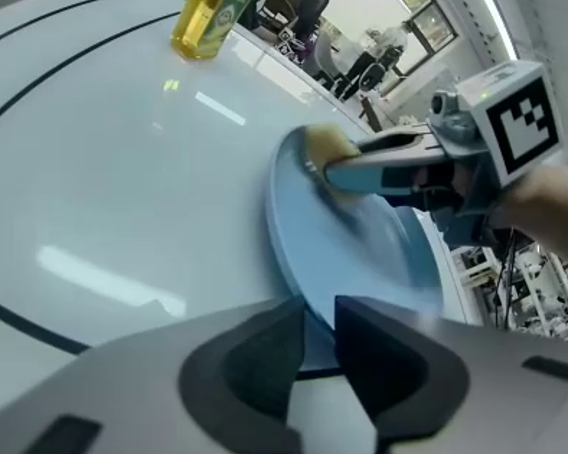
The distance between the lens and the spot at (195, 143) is 155 mm.
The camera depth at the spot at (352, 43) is 2866 mm.
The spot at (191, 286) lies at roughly 118 mm from the camera.
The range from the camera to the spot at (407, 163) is 139 mm.
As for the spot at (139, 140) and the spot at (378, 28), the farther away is the spot at (378, 28).
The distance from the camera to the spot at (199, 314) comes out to 114 mm.
